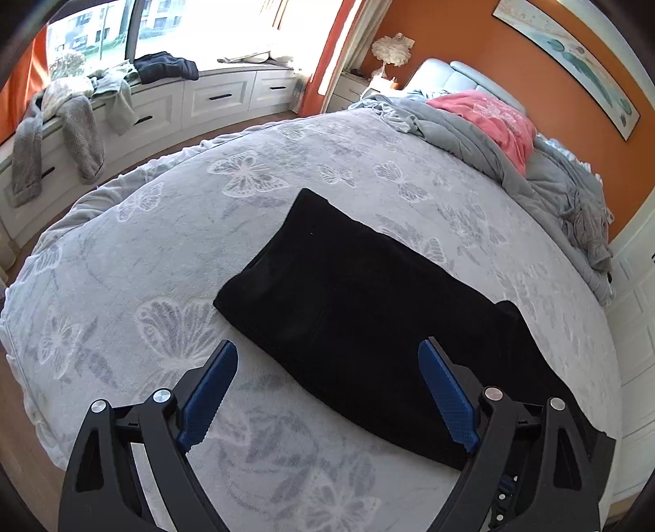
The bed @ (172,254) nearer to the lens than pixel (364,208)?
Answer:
yes
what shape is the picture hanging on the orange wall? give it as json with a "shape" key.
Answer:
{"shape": "rectangular"}
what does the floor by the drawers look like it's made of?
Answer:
it looks like it's made of wood.
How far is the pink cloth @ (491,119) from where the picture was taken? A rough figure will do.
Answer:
33 inches
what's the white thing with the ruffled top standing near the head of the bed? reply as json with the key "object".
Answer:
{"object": "lamp"}
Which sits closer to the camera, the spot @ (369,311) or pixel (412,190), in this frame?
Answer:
the spot @ (369,311)
